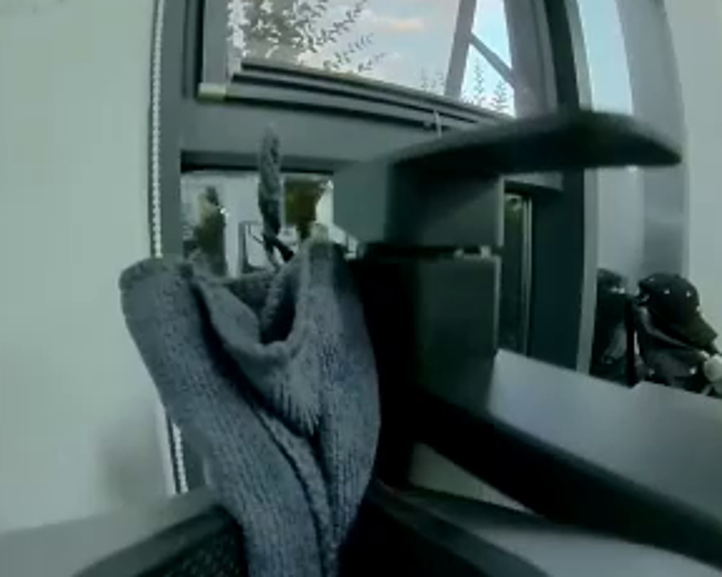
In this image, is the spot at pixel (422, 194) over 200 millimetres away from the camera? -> no
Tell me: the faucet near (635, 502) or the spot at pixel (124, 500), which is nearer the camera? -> faucet near (635, 502)
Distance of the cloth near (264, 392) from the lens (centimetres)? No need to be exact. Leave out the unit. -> 8
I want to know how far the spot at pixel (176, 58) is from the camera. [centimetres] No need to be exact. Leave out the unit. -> 33
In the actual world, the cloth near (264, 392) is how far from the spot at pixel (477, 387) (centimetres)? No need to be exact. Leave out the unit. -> 5
